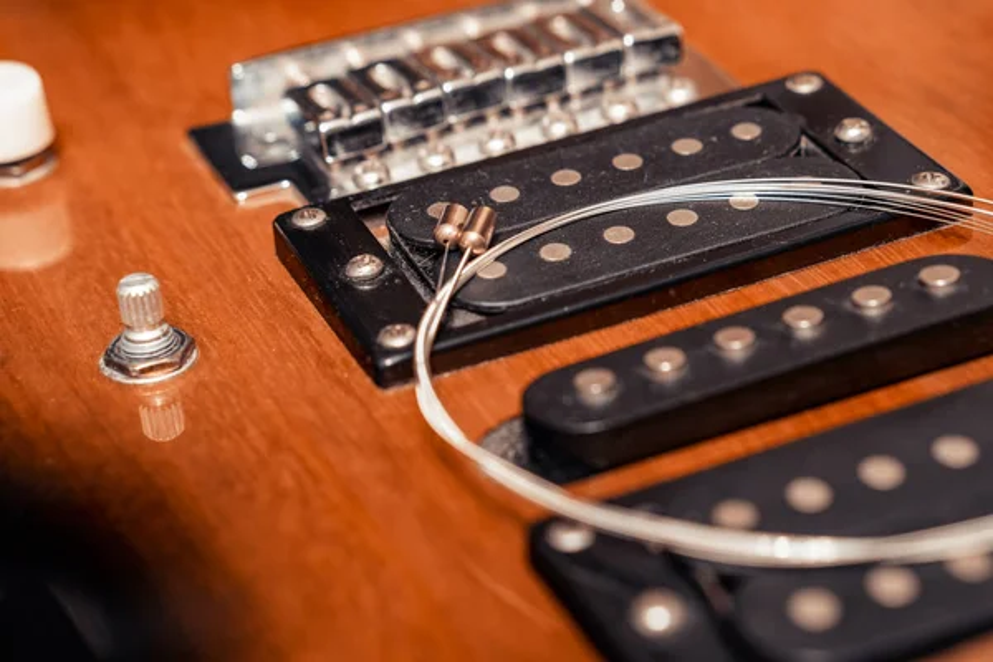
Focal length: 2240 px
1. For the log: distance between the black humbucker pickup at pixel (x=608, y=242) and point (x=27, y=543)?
Around 88 millimeters, point to point.
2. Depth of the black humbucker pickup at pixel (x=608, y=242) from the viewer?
About 304 millimeters.
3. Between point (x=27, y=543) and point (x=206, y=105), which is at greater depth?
That's point (x=206, y=105).
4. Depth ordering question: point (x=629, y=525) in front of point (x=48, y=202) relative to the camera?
Yes.
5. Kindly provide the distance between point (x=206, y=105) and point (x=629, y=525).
I'd say 142 millimeters.
